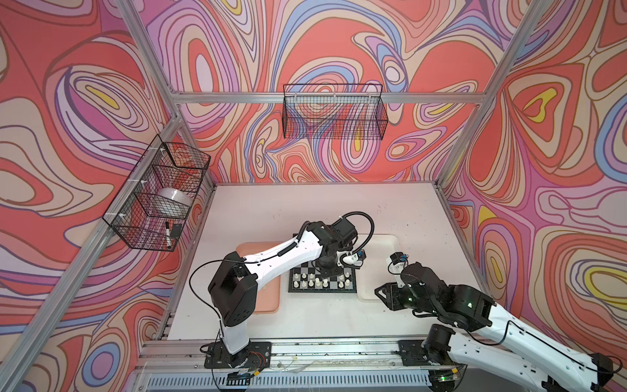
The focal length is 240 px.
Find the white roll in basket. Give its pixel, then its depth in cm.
(171, 202), 71.1 cm
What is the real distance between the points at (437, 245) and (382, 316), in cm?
40.6
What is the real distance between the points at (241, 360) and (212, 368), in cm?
13.1
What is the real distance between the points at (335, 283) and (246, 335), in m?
0.365
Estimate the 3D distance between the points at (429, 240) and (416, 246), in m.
0.069
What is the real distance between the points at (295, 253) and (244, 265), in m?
0.110
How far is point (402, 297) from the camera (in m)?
0.621
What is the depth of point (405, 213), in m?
1.129
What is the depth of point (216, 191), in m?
1.215
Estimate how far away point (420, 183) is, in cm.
127.6
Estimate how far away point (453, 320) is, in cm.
48.9
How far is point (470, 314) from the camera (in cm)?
47.9
